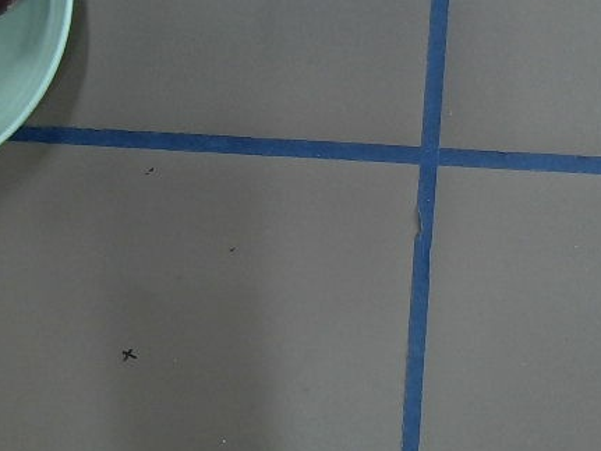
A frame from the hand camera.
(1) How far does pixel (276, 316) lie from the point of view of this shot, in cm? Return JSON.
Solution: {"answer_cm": 37.5}
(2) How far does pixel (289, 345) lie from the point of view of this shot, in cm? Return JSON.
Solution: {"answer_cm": 37.5}
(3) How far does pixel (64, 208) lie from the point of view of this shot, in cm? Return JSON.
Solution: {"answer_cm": 38.1}
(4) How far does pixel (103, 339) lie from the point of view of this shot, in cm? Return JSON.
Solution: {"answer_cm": 38.0}
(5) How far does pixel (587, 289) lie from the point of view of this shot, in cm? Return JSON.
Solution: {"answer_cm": 36.5}
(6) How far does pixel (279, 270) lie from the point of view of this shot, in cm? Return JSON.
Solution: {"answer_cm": 37.5}
